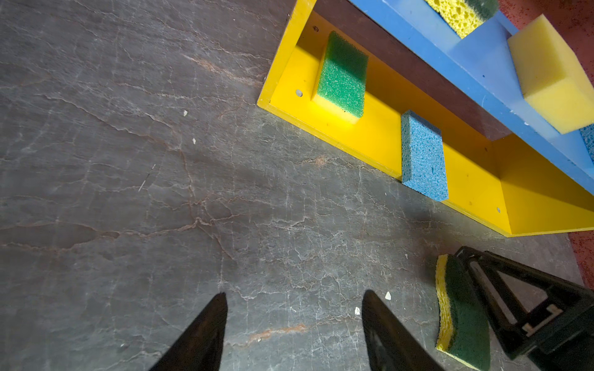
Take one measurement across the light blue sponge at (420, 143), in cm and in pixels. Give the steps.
True size ≈ 12.3 cm
Opposite edges: (417, 115), (426, 195)
Size in pixels = √((426 - 417)² + (195 - 115)²) = 81 px
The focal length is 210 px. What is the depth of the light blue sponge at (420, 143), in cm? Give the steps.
Depth = focal length · true size / size in pixels = 210 · 12.3 / 81 = 31.9 cm
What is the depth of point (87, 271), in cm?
14.6
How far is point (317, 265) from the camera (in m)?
0.219
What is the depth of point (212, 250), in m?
0.182
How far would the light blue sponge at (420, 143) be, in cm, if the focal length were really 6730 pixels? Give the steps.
Depth = focal length · true size / size in pixels = 6730 · 12.3 / 81 = 1022.0 cm
